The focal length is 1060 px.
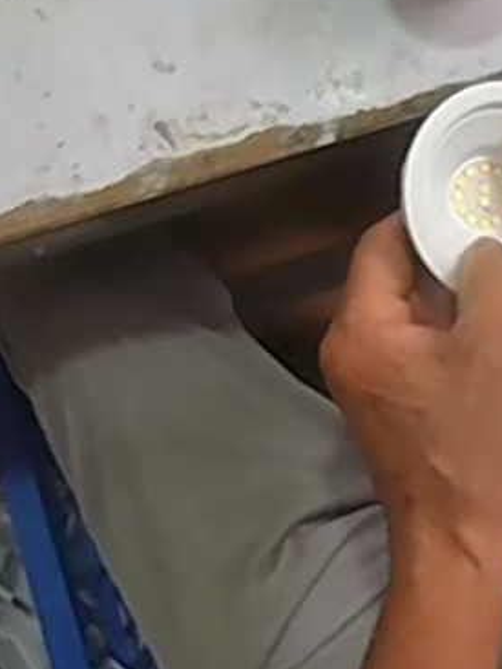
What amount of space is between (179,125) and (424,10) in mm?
104

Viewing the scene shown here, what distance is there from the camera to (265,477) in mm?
514

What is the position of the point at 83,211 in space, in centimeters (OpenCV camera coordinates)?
(-6.2, -4.7, 40.3)

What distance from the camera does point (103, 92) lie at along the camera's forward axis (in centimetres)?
40.4

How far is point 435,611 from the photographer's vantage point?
1.056 feet

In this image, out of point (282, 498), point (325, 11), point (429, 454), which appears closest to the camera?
point (429, 454)

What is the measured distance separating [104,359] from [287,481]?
108 mm

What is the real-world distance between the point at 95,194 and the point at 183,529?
178 millimetres

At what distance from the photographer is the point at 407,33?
1.289ft

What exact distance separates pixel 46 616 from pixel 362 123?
1.515 ft

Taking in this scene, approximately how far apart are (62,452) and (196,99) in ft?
0.748

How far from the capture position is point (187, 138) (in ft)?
1.308

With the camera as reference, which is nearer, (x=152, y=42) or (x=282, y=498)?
(x=152, y=42)

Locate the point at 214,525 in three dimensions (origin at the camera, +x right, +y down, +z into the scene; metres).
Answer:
(-0.015, 0.084, 0.501)

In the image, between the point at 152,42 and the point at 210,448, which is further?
the point at 210,448

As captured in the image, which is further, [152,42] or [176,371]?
[176,371]

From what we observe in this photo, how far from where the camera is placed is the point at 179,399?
1.757 ft

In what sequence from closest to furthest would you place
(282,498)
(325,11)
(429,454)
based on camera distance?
(429,454) → (325,11) → (282,498)

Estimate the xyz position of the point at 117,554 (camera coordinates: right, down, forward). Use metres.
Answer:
(-0.062, 0.102, 0.535)

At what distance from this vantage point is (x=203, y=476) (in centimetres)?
51.6

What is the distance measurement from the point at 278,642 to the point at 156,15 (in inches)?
10.78

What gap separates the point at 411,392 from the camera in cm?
32.1

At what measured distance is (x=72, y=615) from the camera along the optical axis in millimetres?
738
